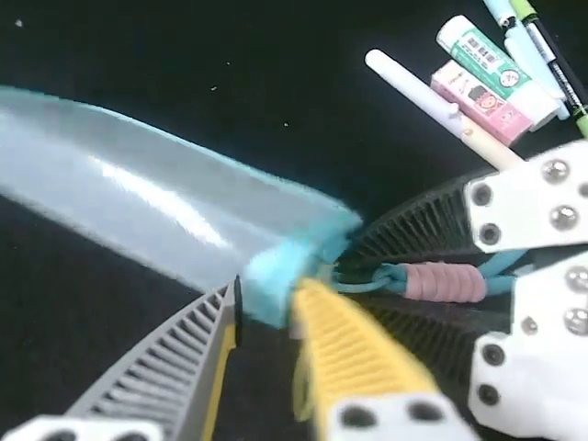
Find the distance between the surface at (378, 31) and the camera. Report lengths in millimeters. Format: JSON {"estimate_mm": 278}
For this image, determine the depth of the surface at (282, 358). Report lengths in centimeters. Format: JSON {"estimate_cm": 22.8}
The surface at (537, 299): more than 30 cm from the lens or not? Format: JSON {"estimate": false}
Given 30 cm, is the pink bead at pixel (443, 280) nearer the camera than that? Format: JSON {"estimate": true}
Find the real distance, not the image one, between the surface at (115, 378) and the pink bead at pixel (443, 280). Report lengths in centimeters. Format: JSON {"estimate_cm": 14.1}
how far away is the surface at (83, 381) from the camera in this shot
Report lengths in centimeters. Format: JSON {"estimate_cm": 25.1}
